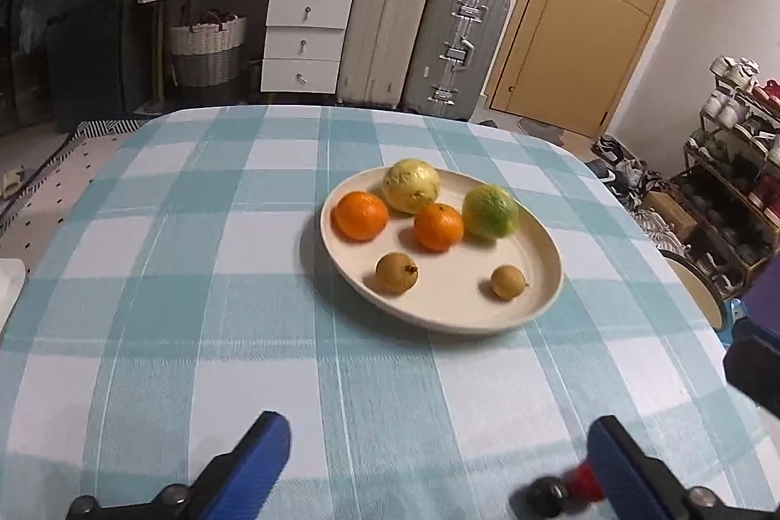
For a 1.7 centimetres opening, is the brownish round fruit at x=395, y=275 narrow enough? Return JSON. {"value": false}
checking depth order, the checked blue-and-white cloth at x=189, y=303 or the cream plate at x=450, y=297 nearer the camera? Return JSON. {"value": "checked blue-and-white cloth"}
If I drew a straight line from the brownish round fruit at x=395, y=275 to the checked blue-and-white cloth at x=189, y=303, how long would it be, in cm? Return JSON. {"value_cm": 15}
